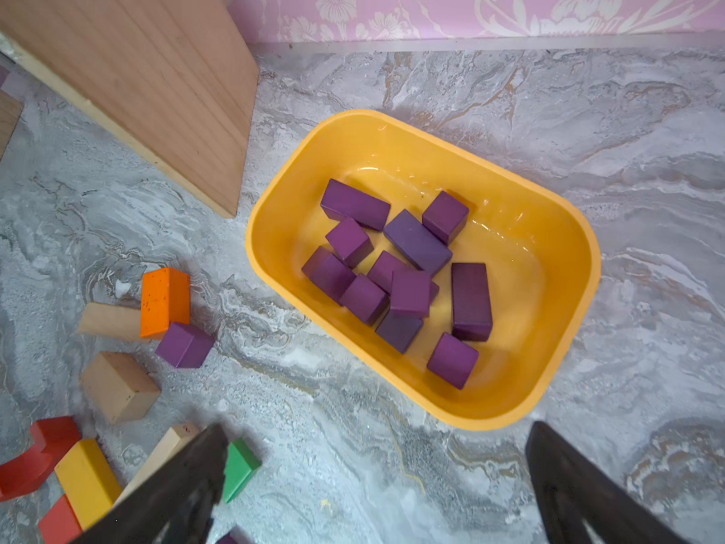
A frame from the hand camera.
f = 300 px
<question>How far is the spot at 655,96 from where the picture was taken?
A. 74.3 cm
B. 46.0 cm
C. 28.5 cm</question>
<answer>C</answer>
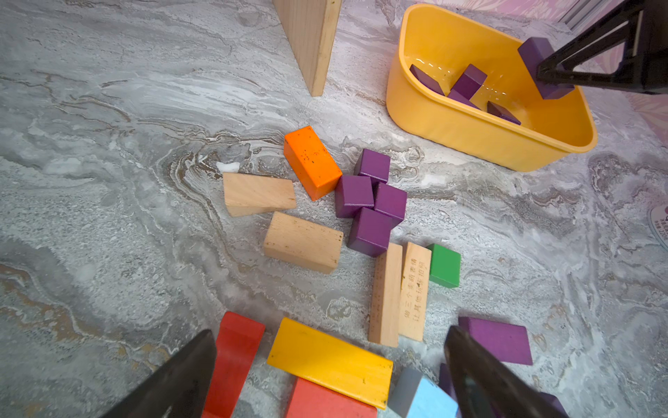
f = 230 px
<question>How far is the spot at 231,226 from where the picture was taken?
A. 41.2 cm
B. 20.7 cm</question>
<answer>B</answer>
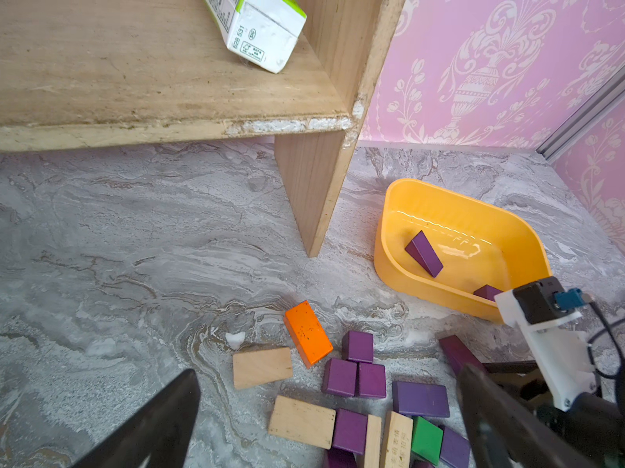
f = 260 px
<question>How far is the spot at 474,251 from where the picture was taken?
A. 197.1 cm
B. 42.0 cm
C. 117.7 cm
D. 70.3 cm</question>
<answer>B</answer>
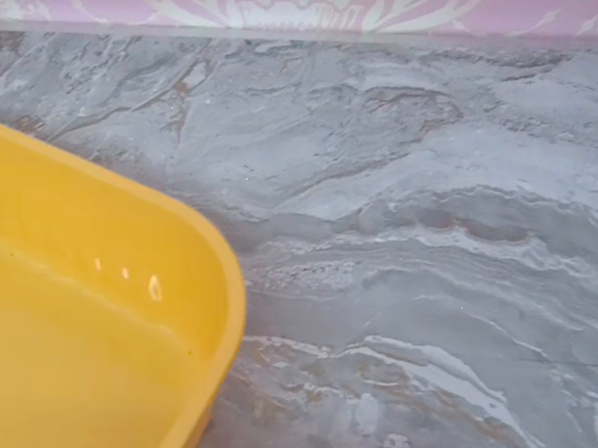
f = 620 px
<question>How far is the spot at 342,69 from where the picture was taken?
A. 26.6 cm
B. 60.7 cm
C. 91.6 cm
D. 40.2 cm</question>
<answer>D</answer>
